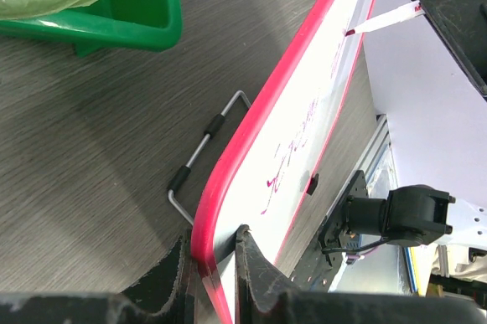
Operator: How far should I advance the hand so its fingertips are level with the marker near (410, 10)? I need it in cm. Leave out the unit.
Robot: 15.3
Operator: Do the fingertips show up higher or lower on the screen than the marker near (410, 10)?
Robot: lower
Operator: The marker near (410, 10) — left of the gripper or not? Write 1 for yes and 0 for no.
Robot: 0
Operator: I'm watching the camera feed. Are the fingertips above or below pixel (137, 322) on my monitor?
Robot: above
